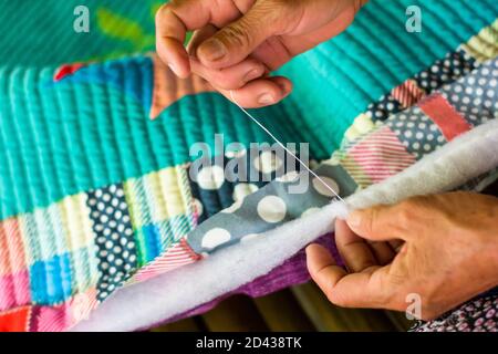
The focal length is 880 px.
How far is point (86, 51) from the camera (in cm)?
72.4
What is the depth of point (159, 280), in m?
0.573
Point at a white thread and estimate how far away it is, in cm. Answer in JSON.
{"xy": [286, 148], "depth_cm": 59.3}
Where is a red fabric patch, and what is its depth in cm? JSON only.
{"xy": [445, 116], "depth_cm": 58.6}
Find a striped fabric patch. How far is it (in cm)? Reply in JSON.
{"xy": [376, 157], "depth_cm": 58.1}
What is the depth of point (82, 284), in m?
0.572
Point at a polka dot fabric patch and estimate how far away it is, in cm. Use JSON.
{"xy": [271, 207], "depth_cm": 57.1}
